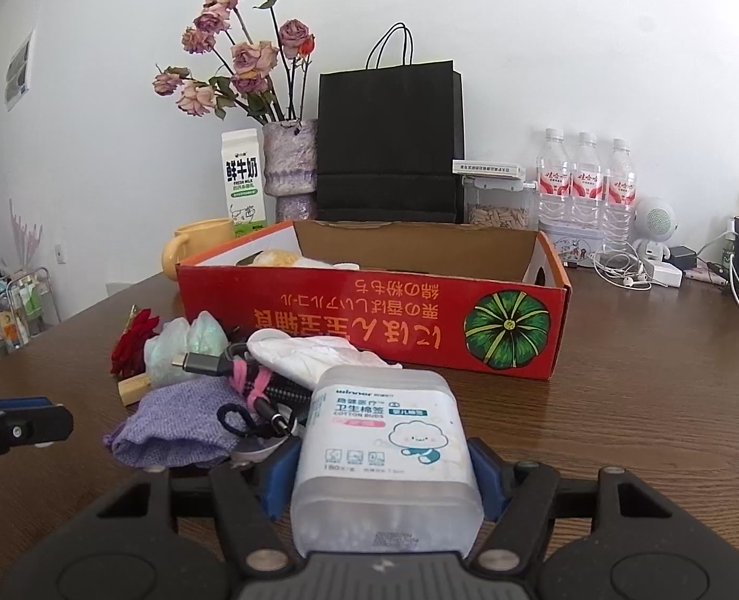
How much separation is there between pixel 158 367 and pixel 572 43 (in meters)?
0.801

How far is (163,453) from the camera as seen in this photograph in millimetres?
169

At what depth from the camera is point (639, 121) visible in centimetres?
55.0

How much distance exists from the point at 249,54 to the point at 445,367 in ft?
1.975

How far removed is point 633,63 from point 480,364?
0.693 m

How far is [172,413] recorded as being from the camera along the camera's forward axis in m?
0.194

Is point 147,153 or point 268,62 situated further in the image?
point 147,153

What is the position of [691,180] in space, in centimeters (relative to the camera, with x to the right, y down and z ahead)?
(60.2, -25.5, 54.1)

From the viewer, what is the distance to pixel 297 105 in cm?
74.3

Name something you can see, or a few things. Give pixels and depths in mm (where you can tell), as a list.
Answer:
- pink tie (240, 375)
- red cardboard box (384, 308): 280 mm
- translucent cotton-bud box (384, 440): 119 mm
- plush toy (278, 258)

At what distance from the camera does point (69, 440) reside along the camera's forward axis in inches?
8.14

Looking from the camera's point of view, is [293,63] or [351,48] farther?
[351,48]

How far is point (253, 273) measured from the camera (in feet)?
0.995

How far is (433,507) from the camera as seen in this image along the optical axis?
9.7 centimetres

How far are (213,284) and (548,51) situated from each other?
69.5 cm

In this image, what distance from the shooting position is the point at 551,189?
24.20 inches

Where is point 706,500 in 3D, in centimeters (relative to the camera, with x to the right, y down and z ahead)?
(18.5, 10.2, 13.4)

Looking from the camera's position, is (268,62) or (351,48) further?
(351,48)
